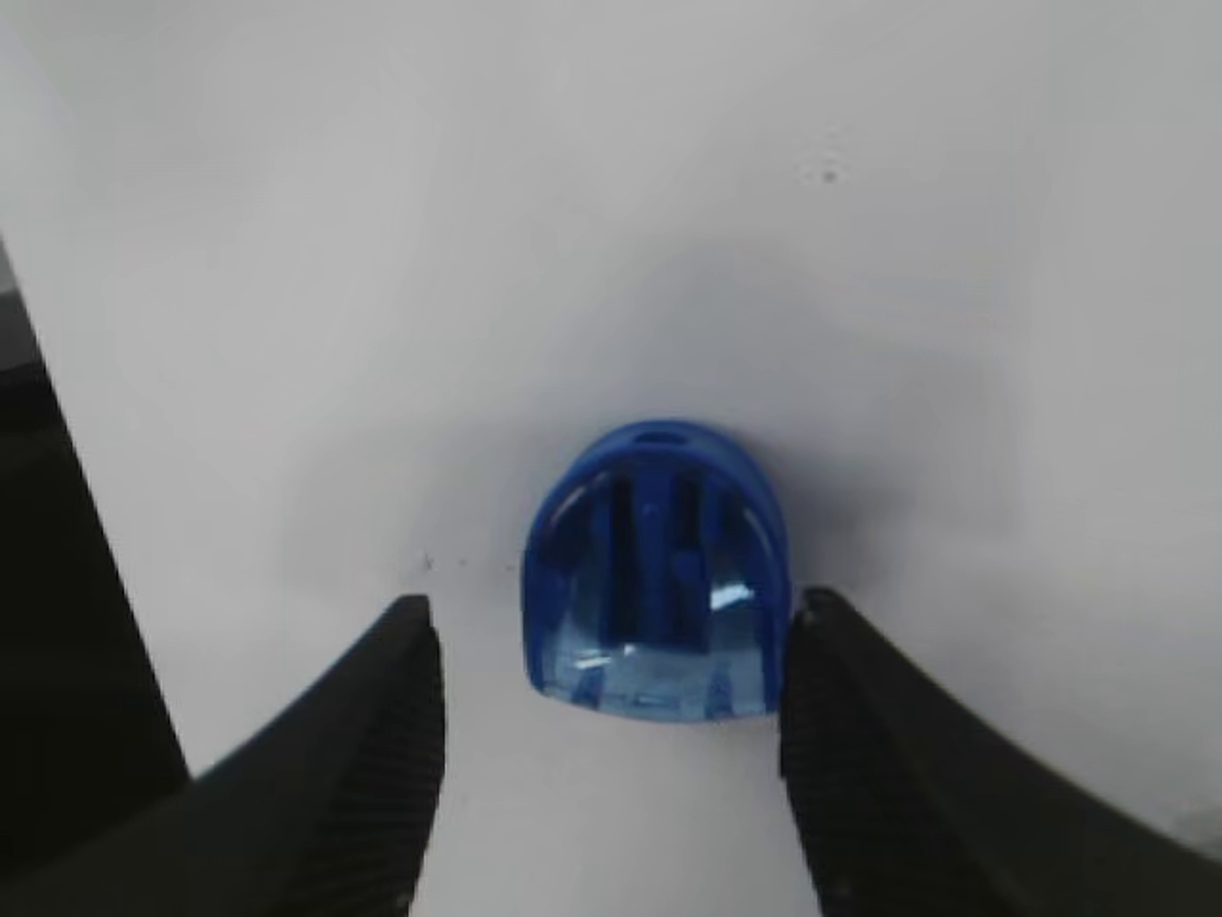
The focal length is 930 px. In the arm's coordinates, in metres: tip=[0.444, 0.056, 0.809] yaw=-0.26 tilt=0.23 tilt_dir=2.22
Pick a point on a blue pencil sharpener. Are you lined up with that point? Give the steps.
Blue pencil sharpener: at (655, 568)
Going straight down, the gripper lands at: (615, 590)
Offset right in the image ≈ 0.005 m
Offset up in the image ≈ 0.004 m
Image right, in the arm's axes = (cos(yaw), sin(yaw)) = (cos(-0.26), sin(-0.26)) = (0.966, -0.257)
Image up, in the arm's axes = (-sin(yaw), cos(yaw)) = (0.257, 0.966)
Move = offset right * image right + offset up * image up = 0.005 * (0.966, -0.257) + 0.004 * (0.257, 0.966) = (0.006, 0.003) m
New position = tip + move = (0.444, 0.056) + (0.006, 0.003) = (0.450, 0.059) m
Distance to move = sqrt(0.006^2 + 0.003^2) = 0.007 m
Lined up (within 0.02 m)? 0.007 < 0.02, so yes
